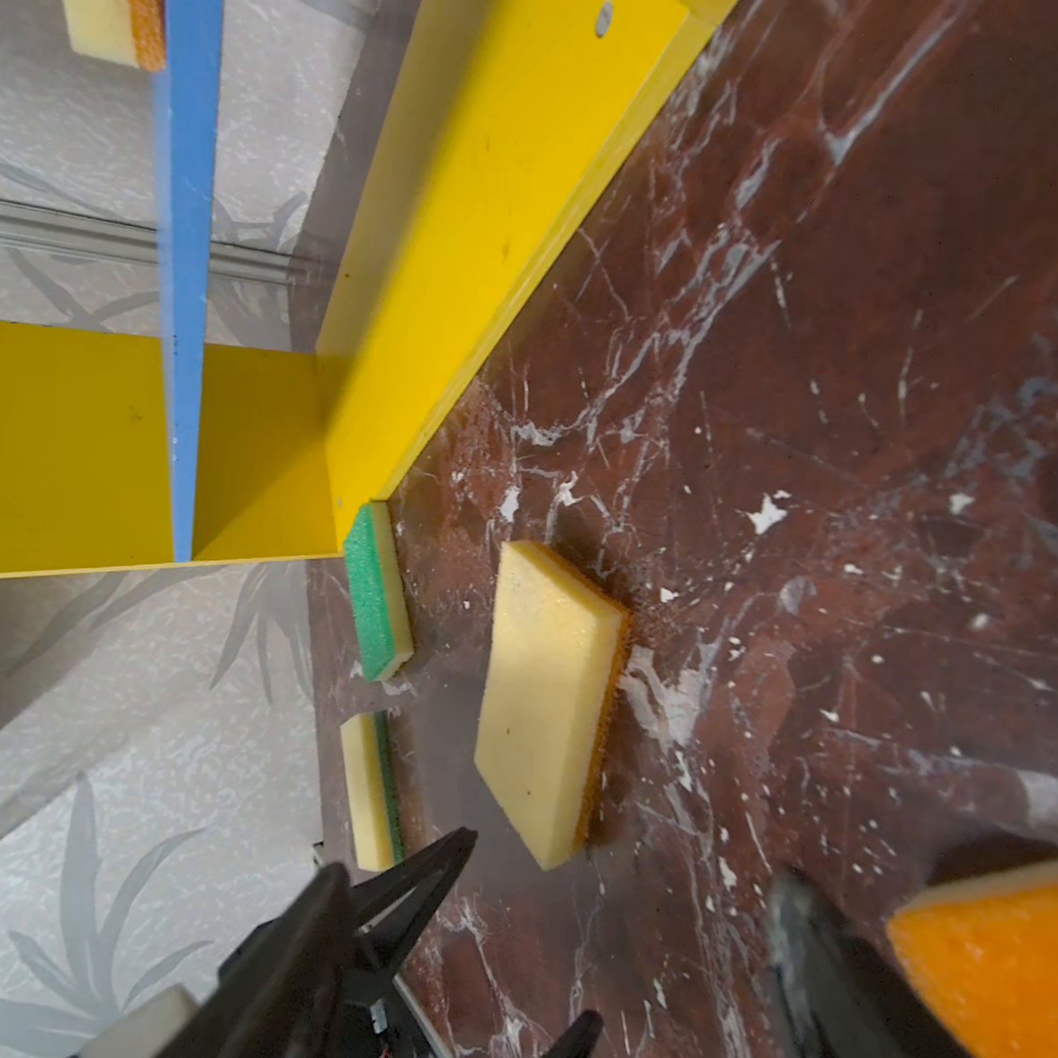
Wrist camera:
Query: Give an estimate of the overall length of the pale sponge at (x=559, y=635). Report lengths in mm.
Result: 120 millimetres
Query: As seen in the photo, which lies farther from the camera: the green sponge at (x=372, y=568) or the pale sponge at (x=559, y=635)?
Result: the green sponge
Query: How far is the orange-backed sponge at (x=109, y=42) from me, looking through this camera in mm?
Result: 164 millimetres
